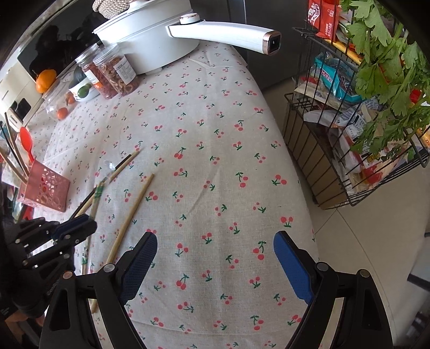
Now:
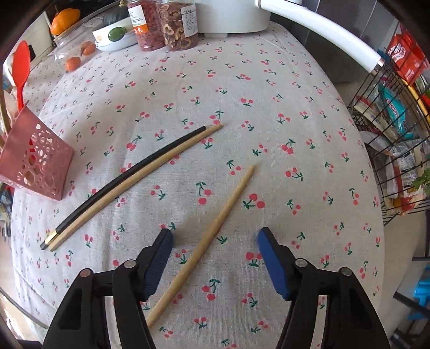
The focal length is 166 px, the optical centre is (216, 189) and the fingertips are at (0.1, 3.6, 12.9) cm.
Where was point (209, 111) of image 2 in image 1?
[135, 143]
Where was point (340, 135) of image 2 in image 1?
[236, 127]
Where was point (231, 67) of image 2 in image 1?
[155, 101]
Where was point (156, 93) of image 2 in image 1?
[110, 136]
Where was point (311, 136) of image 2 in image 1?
[203, 137]
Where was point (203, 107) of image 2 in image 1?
[132, 141]
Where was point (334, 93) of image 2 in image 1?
[246, 88]
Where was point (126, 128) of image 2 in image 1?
[95, 163]
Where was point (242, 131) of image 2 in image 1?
[150, 152]
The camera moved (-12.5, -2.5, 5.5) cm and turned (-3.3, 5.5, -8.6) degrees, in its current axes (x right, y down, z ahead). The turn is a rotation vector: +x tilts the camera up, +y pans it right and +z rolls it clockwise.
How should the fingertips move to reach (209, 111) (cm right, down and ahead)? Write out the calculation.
Match in image 1: (135, 143)
Lens distortion: too large to triangulate
Depth by eye ≈ 15.3 cm
Right of the camera ≈ -0.7 cm
Down from the camera ≈ -7.7 cm
Offset = (right, down, depth) - fingertips = (-0.7, -7.7, 15.3) - (0.1, 3.6, 12.9) = (-0.8, -11.3, 2.4) cm
Between the fingers? no
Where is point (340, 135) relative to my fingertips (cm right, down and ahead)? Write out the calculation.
Match in image 1: (236, 127)
Lens distortion: too large to triangulate
Depth by eye ≈ 14.5 cm
Right of the camera ≈ 14.4 cm
Down from the camera ≈ -6.2 cm
Offset = (right, down, depth) - fingertips = (14.4, -6.2, 14.5) - (0.1, 3.6, 12.9) = (14.3, -9.8, 1.6) cm
Between the fingers? no
